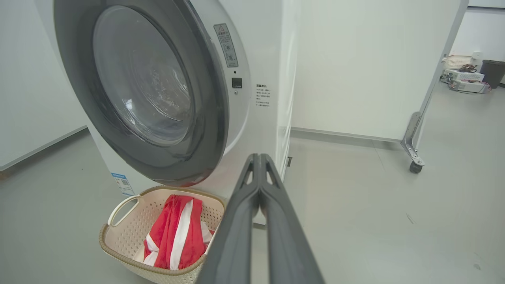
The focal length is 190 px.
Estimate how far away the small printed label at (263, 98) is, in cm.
37.2
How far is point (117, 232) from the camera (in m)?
0.502
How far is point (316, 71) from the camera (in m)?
0.920
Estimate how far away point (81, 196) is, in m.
0.781
